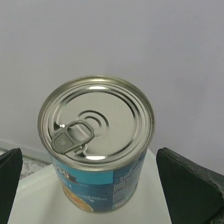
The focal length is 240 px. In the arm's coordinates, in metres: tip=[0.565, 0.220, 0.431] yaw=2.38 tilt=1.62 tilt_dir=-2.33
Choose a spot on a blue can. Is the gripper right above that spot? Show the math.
Blue can: pixel (98, 150)
Where the gripper would land: (91, 163)
Gap right in the image ≈ 0.005 m
Gap up in the image ≈ 0.010 m
Image right, in the arm's axes = (cos(yaw), sin(yaw)) = (cos(2.38), sin(2.38)) = (-0.724, 0.690)
Image up, in the arm's axes = (-sin(yaw), cos(yaw)) = (-0.690, -0.724)
Move = gap right × image right + gap up × image up = 0.005 × (-0.724, 0.690) + 0.010 × (-0.690, -0.724) = (-0.011, -0.004) m
Target = tip + move = (0.565, 0.220) + (-0.011, -0.004) = (0.554, 0.216) m
Length of the move = √((-0.011)² + (-0.004)²) = 0.012 m
Lined up (within 0.02 m)? 0.012 < 0.02, so yes
